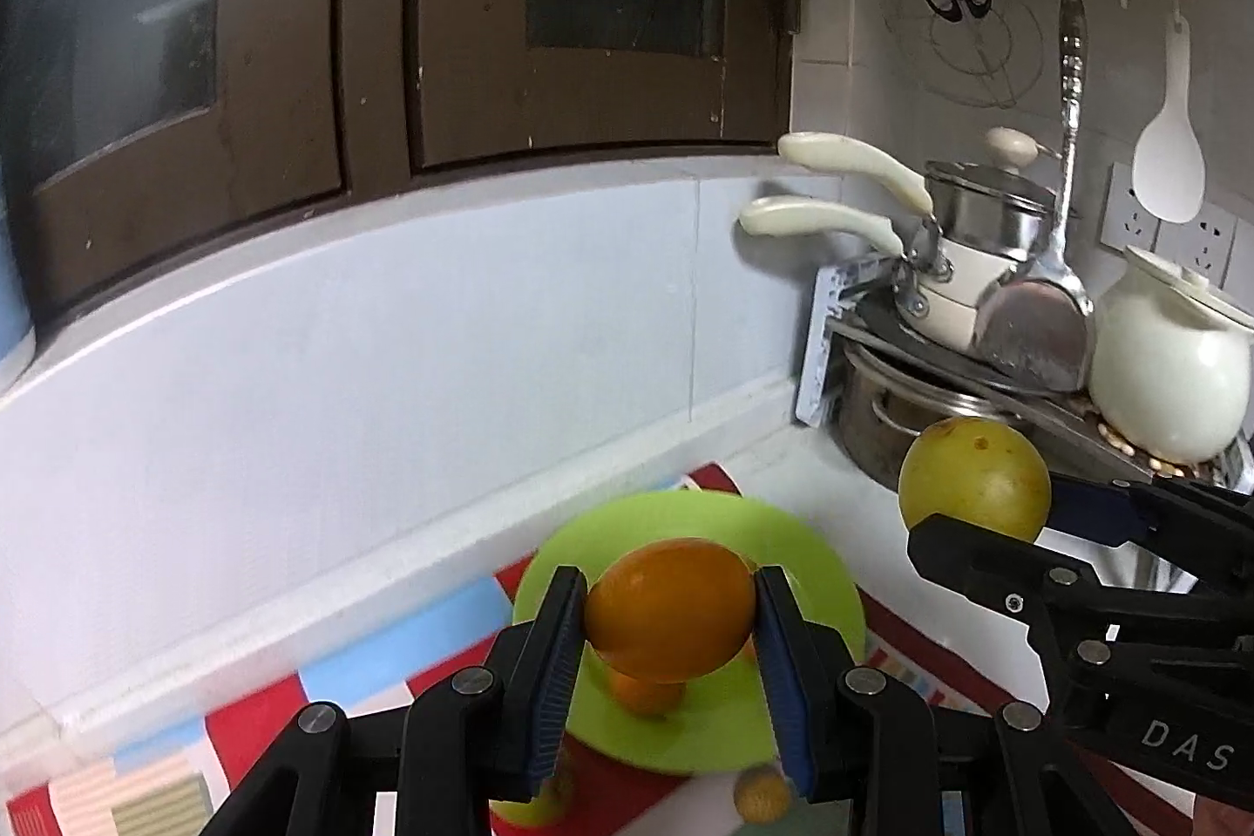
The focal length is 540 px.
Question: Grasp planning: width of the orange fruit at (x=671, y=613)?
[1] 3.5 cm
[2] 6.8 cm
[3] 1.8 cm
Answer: [1]

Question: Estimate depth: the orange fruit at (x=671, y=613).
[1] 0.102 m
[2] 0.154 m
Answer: [1]

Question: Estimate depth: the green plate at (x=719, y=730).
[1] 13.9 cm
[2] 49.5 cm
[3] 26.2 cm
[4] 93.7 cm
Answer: [3]

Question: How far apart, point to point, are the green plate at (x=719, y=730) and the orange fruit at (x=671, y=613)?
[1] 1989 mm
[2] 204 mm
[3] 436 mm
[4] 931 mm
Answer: [2]

